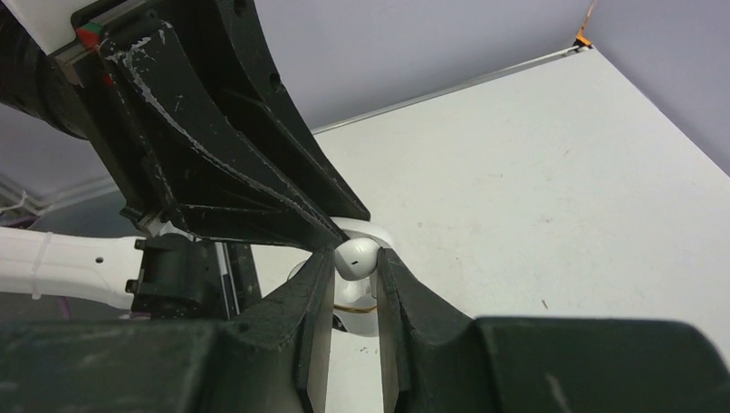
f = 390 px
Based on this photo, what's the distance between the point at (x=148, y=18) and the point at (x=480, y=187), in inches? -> 21.1
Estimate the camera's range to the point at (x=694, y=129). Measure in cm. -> 61.6
